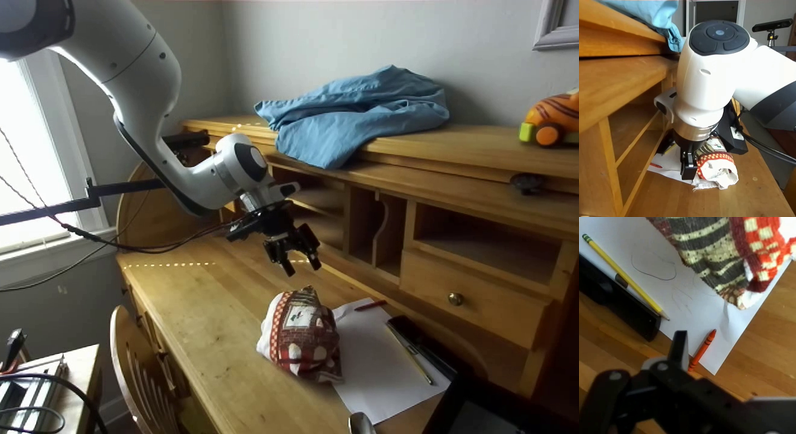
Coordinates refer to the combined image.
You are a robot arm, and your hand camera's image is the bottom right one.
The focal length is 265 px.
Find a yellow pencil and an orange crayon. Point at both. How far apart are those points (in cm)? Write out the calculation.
Yellow pencil: pixel (626, 277), depth: about 37.9 cm
Orange crayon: pixel (703, 349), depth: about 35.2 cm
Offset across the image: about 14.8 cm
Depth offset = 37.9 - 35.2 = 2.7 cm
Distance = sqrt(offset across the image^2 + depth offset^2) = sqrt(14.8^2 + 2.7^2) = 15.0 cm
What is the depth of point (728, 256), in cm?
14.7
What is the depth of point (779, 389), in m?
0.322
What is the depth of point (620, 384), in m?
0.102
